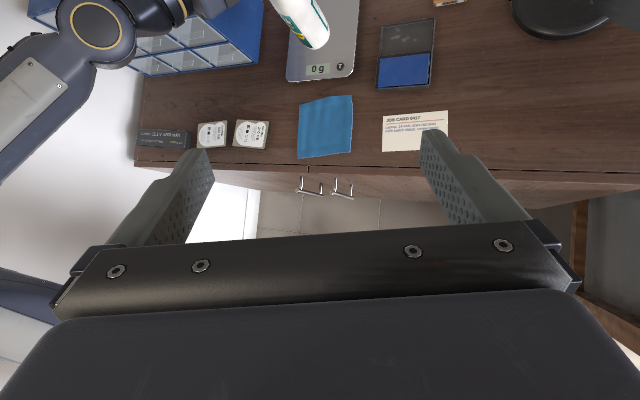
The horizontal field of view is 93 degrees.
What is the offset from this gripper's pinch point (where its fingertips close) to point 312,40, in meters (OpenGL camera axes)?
(-0.010, 0.246, -0.354)

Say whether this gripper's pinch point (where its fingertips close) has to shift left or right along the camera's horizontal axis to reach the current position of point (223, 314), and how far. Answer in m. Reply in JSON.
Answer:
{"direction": "left", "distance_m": 0.016}

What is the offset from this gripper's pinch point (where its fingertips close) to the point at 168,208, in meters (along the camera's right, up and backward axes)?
(-0.055, -0.027, 0.044)

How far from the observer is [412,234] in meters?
0.076

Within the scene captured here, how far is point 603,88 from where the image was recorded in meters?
0.506

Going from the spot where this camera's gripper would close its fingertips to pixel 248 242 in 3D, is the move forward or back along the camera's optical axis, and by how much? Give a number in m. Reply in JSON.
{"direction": "back", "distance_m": 0.084}

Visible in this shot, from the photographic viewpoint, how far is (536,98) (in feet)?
1.776

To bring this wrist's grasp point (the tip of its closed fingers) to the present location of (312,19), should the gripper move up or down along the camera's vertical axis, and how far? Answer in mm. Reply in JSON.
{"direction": "up", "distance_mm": 259}

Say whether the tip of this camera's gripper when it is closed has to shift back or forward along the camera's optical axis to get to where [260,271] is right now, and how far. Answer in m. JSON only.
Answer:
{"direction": "back", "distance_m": 0.092}

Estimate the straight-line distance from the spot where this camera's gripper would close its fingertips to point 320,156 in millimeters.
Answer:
540

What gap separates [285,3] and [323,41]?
0.106 meters

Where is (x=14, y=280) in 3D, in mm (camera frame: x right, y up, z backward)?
(-342, -90, -342)

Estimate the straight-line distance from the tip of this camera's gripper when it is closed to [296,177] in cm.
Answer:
66.1

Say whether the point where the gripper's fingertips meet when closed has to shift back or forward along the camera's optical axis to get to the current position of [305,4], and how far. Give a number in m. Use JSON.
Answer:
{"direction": "forward", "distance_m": 0.288}

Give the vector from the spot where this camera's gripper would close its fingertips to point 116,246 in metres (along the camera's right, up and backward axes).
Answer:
(-0.060, -0.038, 0.067)

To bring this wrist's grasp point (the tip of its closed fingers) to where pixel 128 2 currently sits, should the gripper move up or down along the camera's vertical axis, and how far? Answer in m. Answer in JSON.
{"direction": "up", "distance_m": 0.181}

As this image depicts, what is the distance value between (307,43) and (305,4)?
0.077 m

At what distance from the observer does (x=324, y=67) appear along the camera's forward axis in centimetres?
69.0

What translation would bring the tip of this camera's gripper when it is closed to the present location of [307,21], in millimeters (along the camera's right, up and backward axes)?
(-16, 254, -313)

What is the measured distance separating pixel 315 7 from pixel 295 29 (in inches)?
1.73
